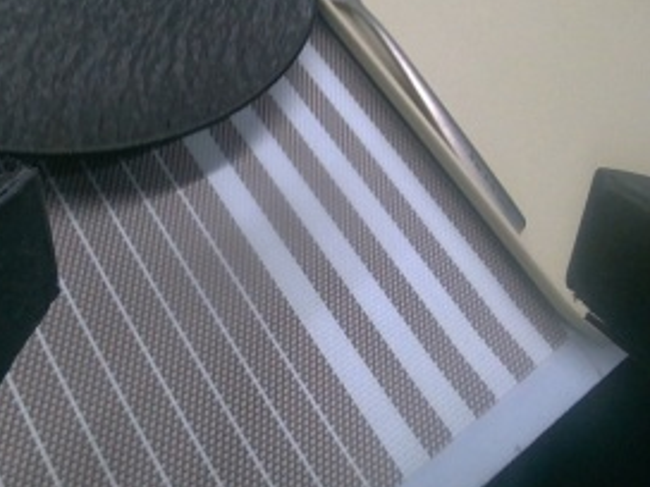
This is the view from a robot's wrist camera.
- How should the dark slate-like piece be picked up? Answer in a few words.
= Gently, by its edge
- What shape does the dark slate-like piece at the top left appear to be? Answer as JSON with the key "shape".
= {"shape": "round"}
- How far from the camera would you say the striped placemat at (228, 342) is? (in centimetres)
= 17.1
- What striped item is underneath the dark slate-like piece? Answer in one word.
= Placemat
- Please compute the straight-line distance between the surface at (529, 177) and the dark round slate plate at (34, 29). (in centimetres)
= 21.5
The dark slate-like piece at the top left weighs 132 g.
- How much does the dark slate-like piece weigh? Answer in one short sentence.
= It weighs 132 g.
